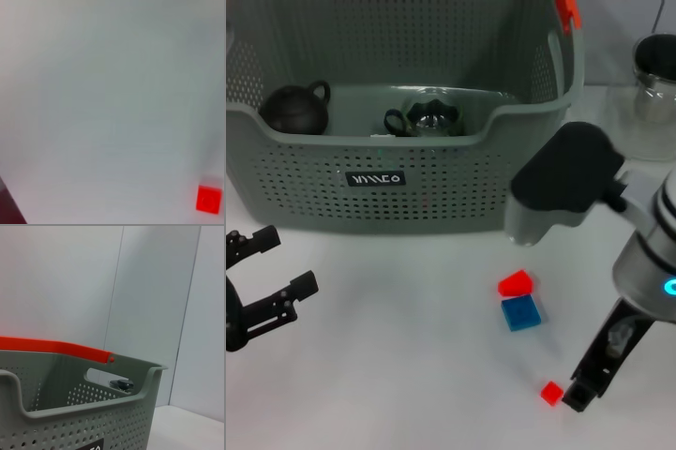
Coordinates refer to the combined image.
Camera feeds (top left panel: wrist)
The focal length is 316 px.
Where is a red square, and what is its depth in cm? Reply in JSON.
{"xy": [209, 199], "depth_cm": 22.3}
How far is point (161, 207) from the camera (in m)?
0.231
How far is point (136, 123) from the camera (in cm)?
23.7
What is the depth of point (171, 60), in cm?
23.6
